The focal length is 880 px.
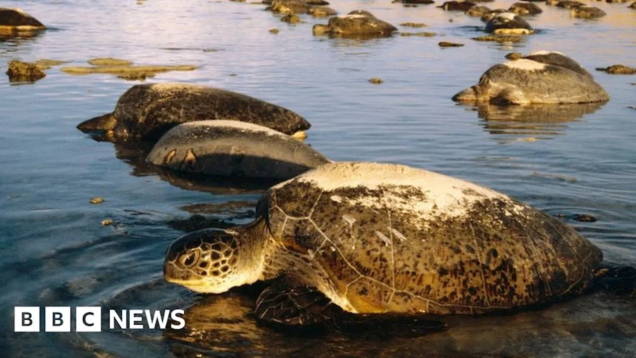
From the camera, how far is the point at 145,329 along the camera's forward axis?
558 centimetres

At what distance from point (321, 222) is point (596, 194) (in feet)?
14.1

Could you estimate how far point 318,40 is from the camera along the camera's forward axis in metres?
28.8

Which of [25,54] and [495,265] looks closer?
[495,265]

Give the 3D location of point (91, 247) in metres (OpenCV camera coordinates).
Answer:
(-1.83, 0.55, 7.14)

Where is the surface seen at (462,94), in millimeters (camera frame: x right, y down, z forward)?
(2674, -1569, 16344)

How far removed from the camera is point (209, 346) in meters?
5.36

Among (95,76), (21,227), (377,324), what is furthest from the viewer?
(95,76)

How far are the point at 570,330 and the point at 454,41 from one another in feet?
80.7

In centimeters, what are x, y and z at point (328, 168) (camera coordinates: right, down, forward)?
(8, -8, 660)

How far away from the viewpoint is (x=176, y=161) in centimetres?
1035

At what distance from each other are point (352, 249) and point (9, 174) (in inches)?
208

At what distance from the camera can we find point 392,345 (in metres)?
5.41

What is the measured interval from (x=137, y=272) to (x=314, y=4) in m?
43.5

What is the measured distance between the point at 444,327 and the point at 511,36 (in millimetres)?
27020

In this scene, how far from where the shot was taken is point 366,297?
585 cm

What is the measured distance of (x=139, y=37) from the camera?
28062 millimetres

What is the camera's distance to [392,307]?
5852 millimetres

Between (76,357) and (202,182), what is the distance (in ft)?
16.0

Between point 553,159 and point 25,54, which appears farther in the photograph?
point 25,54

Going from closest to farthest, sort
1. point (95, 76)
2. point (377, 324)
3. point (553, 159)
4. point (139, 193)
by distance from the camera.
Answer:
1. point (377, 324)
2. point (139, 193)
3. point (553, 159)
4. point (95, 76)

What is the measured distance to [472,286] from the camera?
5918 mm

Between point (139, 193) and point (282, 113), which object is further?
point (282, 113)
